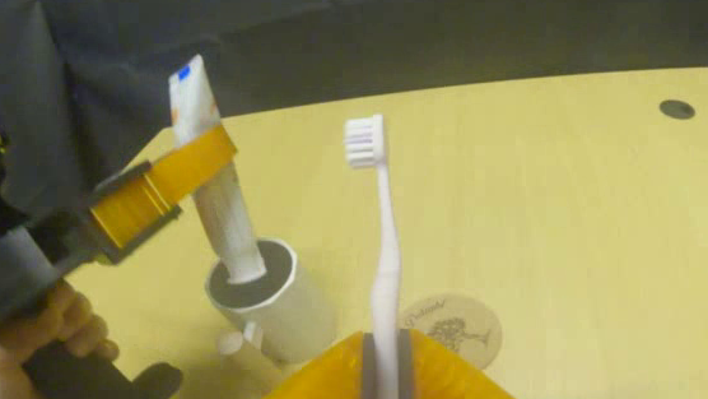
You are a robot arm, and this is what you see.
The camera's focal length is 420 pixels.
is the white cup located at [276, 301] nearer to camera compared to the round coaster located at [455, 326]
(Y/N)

Y

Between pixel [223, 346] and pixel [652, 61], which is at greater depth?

pixel [652, 61]

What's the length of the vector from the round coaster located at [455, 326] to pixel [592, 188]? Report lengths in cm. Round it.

23 cm

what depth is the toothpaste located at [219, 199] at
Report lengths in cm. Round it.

22 cm

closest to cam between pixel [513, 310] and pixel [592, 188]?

pixel [513, 310]

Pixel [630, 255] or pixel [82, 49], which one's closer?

pixel [630, 255]

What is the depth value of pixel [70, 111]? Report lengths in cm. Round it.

89 cm

